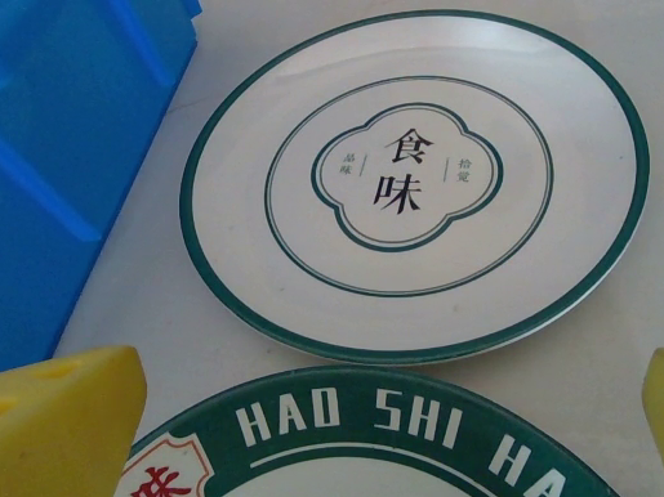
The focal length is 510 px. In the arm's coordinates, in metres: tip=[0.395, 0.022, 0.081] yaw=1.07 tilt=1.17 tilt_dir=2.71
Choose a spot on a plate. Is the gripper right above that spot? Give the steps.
Plate: at (422, 183)
Spot straight below the gripper: (422, 448)
Error right in the picture ≈ 0.003 m
Error up in the picture ≈ 0.099 m
Picture right, in the arm's axes = (cos(yaw), sin(yaw)) = (cos(1.07), sin(1.07)) = (0.480, 0.877)
Picture up, in the arm's axes = (-sin(yaw), cos(yaw)) = (-0.877, 0.480)
Move = error right × picture right + error up × picture up = 0.003 × (0.480, 0.877) + 0.099 × (-0.877, 0.480) = (-0.085, 0.050) m
New position = tip + move = (0.395, 0.022) + (-0.085, 0.050) = (0.310, 0.072) m
Distance to move = √((-0.085)² + 0.050²) = 0.099 m
Lined up (within 0.02 m)? 0.099 ≥ 0.02, so no
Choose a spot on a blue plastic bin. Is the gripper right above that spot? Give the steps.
Blue plastic bin: at (87, 3)
Spot straight below the gripper: (422, 448)
Error right in the picture ≈ -0.119 m
Error up in the picture ≈ 0.145 m
Picture right, in the arm's axes = (cos(yaw), sin(yaw)) = (cos(1.07), sin(1.07)) = (0.480, 0.877)
Picture up, in the arm's axes = (-sin(yaw), cos(yaw)) = (-0.877, 0.480)
Move = error right × picture right + error up × picture up = -0.119 × (0.480, 0.877) + 0.145 × (-0.877, 0.480) = (-0.184, -0.035) m
New position = tip + move = (0.395, 0.022) + (-0.184, -0.035) = (0.211, -0.013) m
Distance to move = √((-0.184)² + (-0.035)²) = 0.187 m
Lined up (within 0.02 m)? 0.187 ≥ 0.02, so no
